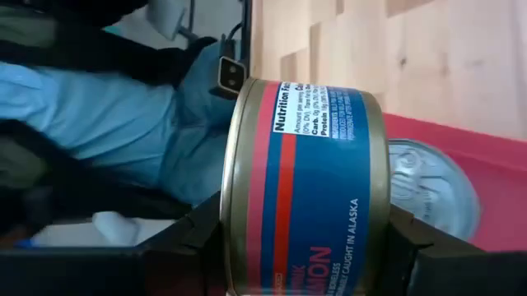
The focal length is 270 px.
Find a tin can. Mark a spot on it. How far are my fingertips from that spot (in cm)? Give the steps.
Where the fingertips would meet: at (289, 195), depth ≈ 10.9 cm
Tin can: at (306, 181), depth ≈ 7.1 cm
Forward = object depth - fingertip depth = 7.1 - 10.9 = -3.8 cm
Right of the fingertips ≈ 0.1 cm
Down from the fingertips ≈ -1.0 cm
Total distance = √(forward² + right² + down²) = √((-3.8)² + 0.1² + (-1.0)²) = 3.9 cm
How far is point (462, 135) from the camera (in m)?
0.209
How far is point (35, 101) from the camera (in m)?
0.948
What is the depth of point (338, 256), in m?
0.072
